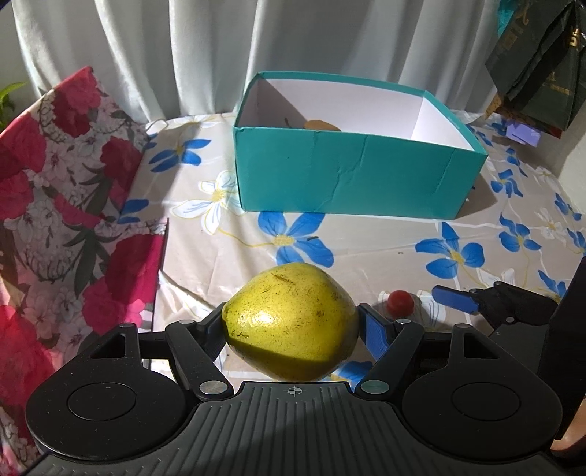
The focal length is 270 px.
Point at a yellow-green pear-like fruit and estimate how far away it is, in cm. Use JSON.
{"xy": [292, 323], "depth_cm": 10.3}
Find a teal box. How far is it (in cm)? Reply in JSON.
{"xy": [401, 156], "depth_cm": 25.4}
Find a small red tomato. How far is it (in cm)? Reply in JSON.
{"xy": [399, 303], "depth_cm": 22.9}
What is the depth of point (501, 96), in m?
0.374
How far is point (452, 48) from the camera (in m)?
0.427
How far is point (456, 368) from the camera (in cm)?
6.3
